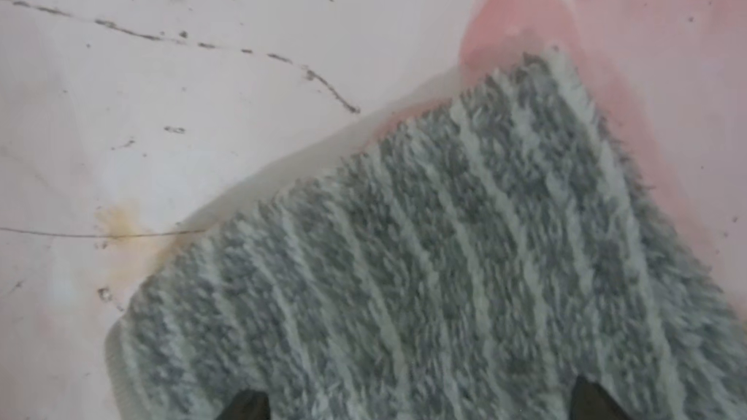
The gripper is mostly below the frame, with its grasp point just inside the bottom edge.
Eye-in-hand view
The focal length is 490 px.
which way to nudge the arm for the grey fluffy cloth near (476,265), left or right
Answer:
Right
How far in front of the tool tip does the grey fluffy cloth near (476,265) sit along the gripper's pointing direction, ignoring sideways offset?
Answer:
About 0.03 m
